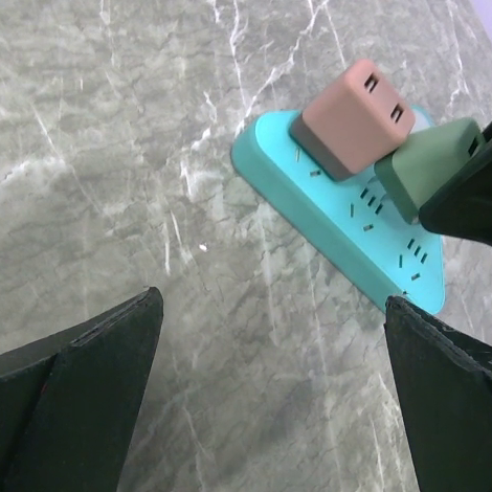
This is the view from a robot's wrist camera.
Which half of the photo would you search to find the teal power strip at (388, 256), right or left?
right

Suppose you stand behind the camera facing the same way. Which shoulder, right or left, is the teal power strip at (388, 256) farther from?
left

